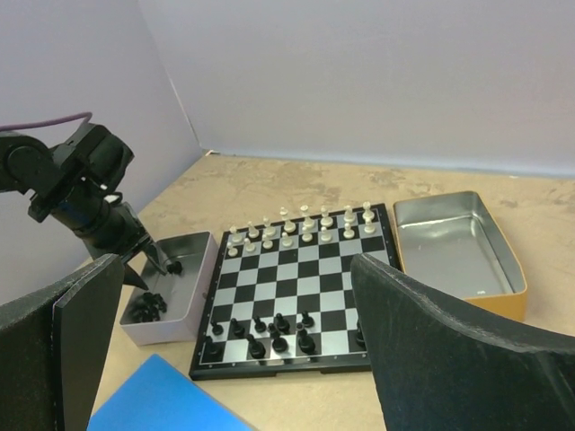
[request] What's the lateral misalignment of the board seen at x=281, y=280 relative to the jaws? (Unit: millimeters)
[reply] 63 mm to the right.
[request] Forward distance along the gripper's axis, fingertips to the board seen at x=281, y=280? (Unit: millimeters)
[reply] 209 mm.
